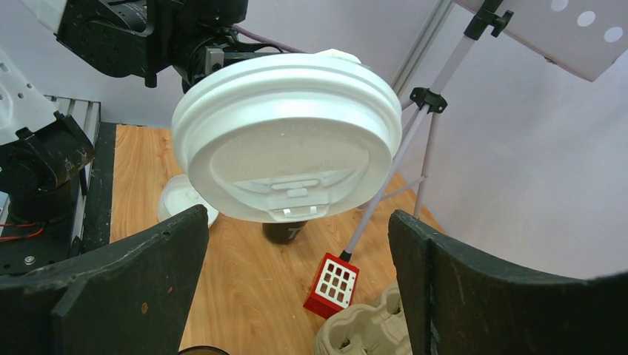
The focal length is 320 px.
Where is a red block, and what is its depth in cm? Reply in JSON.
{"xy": [330, 297], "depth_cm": 47.3}
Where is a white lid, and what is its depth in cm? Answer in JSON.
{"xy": [286, 122], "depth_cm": 9.4}
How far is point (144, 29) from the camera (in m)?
0.262
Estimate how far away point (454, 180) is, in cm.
76.8
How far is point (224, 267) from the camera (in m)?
0.483
